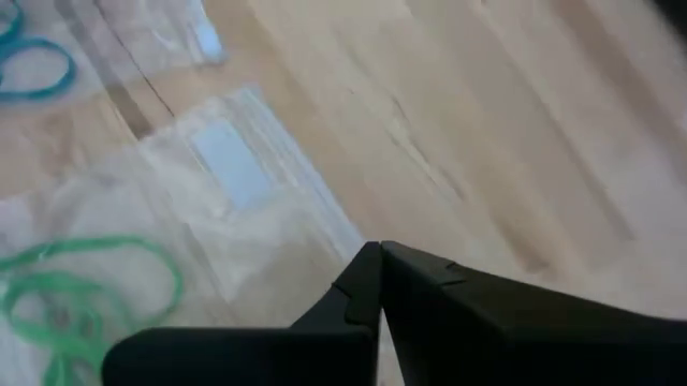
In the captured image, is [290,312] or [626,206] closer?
[290,312]

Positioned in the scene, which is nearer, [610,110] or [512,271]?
[512,271]

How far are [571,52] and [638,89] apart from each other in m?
0.054

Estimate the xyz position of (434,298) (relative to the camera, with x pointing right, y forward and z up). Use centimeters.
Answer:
(1.7, 6.6, -2.0)

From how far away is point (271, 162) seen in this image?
6.98 inches

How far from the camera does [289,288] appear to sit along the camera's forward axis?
16.6 cm

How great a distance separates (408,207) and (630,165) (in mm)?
155

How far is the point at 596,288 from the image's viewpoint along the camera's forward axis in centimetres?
19.6

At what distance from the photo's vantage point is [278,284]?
0.544ft

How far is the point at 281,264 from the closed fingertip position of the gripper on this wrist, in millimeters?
73

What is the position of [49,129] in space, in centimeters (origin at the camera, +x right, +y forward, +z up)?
(-13.9, 16.1, 3.1)

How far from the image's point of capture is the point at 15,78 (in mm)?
163

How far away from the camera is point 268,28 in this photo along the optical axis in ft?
0.632

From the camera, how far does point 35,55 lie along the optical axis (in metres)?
0.167

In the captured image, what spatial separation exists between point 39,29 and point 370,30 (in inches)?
6.71

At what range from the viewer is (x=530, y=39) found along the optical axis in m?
0.227

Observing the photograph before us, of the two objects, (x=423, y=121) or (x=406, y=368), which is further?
(x=423, y=121)

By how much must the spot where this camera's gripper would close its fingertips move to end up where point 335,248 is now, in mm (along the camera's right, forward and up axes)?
(-16, 65, -8)

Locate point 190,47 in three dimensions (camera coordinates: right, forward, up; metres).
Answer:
(-0.082, 0.182, 0.078)

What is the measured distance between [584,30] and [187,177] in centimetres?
27.2

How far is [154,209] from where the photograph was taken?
163 mm

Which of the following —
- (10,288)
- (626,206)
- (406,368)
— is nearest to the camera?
(406,368)

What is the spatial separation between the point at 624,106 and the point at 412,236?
177 mm

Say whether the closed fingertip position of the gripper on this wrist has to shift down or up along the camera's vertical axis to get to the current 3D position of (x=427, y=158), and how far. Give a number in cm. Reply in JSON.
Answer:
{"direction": "up", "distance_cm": 3.9}

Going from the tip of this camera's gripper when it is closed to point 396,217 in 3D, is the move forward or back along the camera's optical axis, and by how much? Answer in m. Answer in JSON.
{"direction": "forward", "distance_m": 0.074}

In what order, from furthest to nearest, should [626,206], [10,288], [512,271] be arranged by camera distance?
[626,206]
[512,271]
[10,288]

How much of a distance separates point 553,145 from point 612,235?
0.209ft
